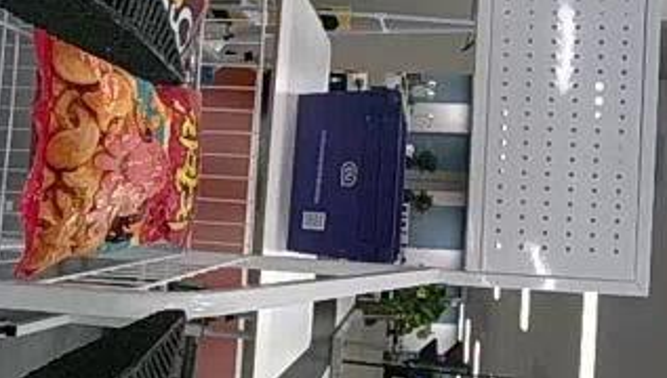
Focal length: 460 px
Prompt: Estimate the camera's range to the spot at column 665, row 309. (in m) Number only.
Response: 2.51

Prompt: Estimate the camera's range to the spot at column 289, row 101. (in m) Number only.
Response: 1.37

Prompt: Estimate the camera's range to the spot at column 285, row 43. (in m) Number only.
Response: 1.32

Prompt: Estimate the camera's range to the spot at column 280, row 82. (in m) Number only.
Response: 1.30

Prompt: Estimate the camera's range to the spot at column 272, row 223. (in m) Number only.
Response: 1.29

